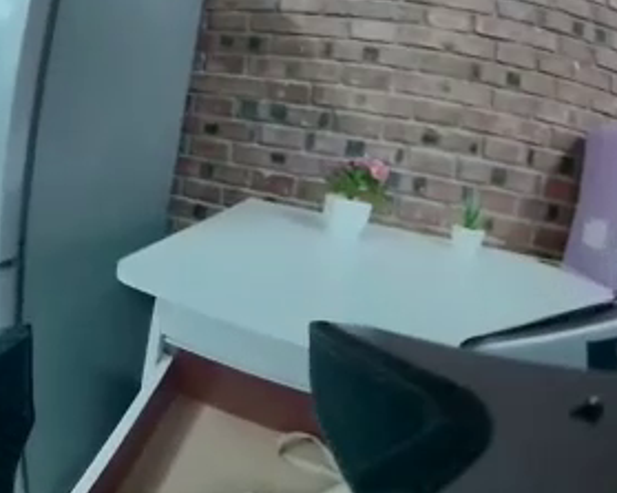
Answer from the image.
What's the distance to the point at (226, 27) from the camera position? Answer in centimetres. It's 76.0 cm away.
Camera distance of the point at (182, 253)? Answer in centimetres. Somewhere near 40.1 cm.
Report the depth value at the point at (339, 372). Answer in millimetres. That's 88 mm.
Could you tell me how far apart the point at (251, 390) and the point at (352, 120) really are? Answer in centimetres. It's about 65.7 cm.
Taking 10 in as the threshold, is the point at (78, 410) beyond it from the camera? yes
